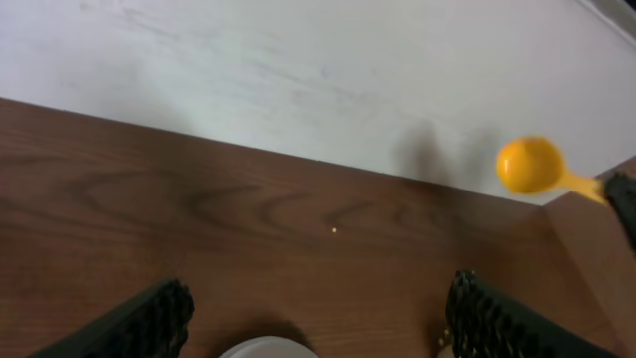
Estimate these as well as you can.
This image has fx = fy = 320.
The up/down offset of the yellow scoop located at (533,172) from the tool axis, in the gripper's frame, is 7.7 centimeters down.
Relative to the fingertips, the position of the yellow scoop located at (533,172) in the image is higher.
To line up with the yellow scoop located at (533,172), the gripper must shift right.
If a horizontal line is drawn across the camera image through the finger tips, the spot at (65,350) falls below it.
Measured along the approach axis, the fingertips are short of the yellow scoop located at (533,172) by 25.1 centimeters.
